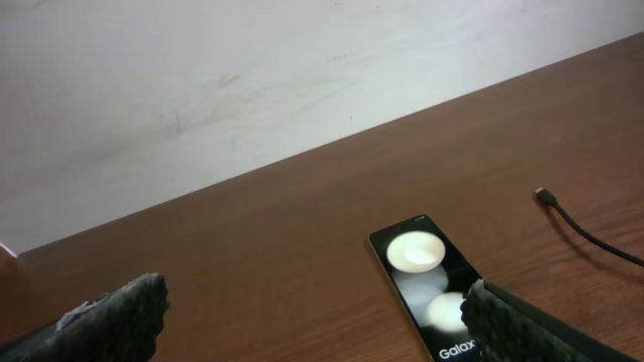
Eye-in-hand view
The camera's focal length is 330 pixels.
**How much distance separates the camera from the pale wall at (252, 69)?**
551 mm

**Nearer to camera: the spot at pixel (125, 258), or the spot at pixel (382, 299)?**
The spot at pixel (382, 299)

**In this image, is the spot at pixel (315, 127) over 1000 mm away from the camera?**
No

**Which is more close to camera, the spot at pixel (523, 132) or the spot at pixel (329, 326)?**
The spot at pixel (329, 326)

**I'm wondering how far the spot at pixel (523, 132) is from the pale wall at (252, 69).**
431 mm

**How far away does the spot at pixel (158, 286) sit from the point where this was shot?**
92 mm

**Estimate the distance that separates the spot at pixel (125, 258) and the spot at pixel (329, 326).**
368 mm

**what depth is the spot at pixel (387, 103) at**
616 mm

